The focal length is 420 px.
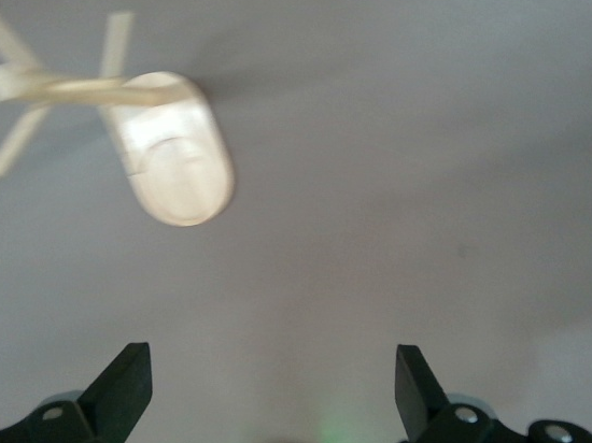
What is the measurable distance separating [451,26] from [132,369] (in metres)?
0.576

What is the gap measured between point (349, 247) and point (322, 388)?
24.4 centimetres

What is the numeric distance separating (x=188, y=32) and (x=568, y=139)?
54.7cm

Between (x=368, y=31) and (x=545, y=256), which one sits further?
(x=545, y=256)

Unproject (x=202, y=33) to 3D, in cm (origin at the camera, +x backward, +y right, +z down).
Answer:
(-55.7, -12.6, -25.4)

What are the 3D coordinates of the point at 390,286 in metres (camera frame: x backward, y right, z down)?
(-0.636, 0.144, 0.099)

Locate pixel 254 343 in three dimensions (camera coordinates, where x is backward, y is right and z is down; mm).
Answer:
(-667, -66, 194)

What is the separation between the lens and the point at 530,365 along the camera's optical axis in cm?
66.2

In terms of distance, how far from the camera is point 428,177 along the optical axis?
0.595 meters

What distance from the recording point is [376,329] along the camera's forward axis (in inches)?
25.78

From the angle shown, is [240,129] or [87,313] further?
[87,313]

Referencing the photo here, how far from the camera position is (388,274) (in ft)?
2.074

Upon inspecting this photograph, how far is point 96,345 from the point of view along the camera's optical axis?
0.676 metres

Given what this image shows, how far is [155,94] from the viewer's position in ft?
1.848

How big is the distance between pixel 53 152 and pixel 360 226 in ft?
1.509

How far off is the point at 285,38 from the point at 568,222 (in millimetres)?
485

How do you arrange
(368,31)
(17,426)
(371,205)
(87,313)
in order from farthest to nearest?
(87,313)
(371,205)
(368,31)
(17,426)

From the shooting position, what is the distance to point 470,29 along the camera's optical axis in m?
0.546

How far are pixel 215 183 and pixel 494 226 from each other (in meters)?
0.411

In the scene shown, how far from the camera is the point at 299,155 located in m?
0.593

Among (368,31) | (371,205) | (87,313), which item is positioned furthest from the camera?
(87,313)

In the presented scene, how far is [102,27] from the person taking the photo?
55.9 cm

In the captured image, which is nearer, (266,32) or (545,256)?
(266,32)
